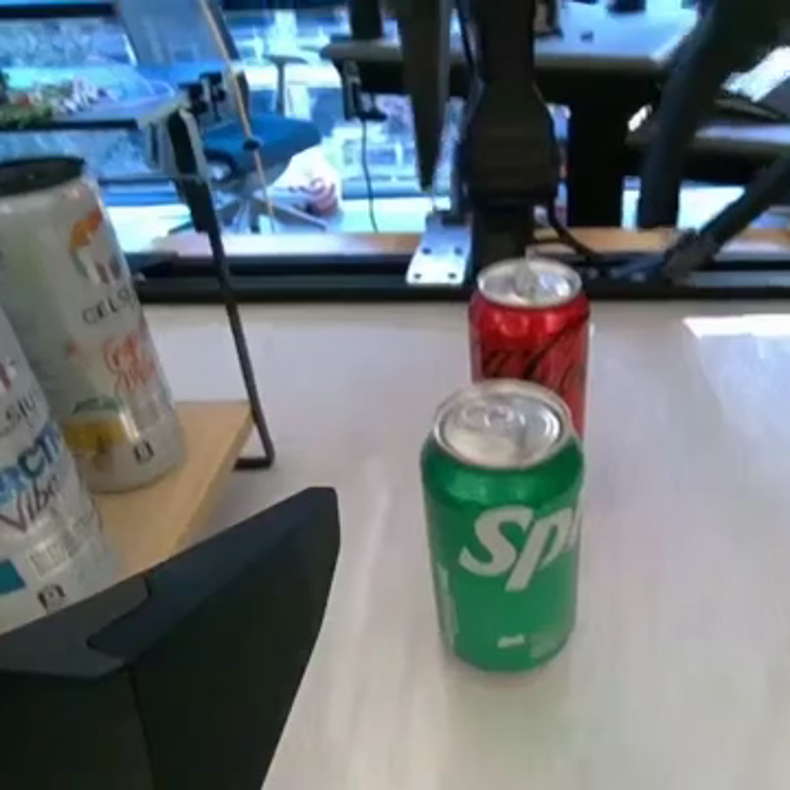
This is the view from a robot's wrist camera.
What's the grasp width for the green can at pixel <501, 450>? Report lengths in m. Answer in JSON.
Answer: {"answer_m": 0.058}
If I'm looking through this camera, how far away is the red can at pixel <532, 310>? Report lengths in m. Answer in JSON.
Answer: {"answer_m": 0.357}
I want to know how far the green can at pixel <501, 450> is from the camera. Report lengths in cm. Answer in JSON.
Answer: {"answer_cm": 25.9}
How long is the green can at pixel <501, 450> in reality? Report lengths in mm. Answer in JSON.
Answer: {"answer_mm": 126}
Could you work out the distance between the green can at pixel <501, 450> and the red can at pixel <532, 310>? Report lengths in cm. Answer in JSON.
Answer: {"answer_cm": 11.8}
